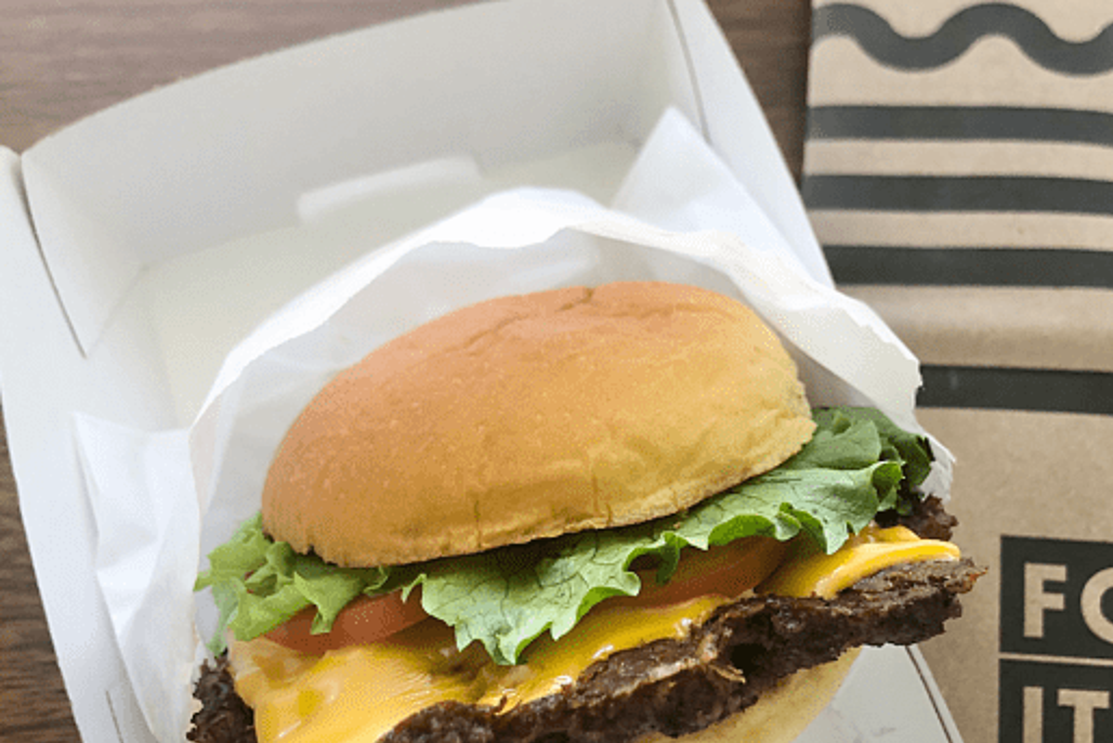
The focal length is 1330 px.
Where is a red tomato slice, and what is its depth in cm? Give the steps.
Position in the image: (351, 624)
Edge pixels: (267, 637), (421, 607)
Apparent span = √((421 - 267)² + (637 - 607)²) = 157 px
Real span ≈ 2.7 cm
Depth = focal length × real span / apparent span = 1330 × 2.7 / 157 = 22.9 cm
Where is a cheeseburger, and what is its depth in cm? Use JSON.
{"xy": [542, 588], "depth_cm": 21.9}
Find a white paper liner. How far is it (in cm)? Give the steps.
Position in the image: (410, 293)
Edge pixels: (105, 527), (774, 228)
Apparent span = √((774 - 105)² + (527 - 228)²) = 733 px
Real span ≈ 14.5 cm
Depth = focal length × real span / apparent span = 1330 × 14.5 / 733 = 26.3 cm
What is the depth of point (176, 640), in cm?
25.5
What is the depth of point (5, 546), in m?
0.269
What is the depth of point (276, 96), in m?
0.285
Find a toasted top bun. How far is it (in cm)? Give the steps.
Position in the image: (535, 425)
Edge pixels: (267, 486), (791, 365)
Apparent span = √((791 - 267)² + (486 - 365)²) = 538 px
Real span ≈ 9.2 cm
Depth = focal length × real span / apparent span = 1330 × 9.2 / 538 = 22.7 cm
